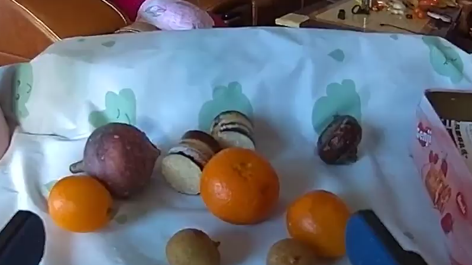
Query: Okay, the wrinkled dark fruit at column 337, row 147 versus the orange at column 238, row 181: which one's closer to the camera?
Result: the orange
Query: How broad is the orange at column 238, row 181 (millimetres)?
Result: roughly 46 mm
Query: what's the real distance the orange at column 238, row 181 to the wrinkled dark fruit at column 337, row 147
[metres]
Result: ~0.082 m
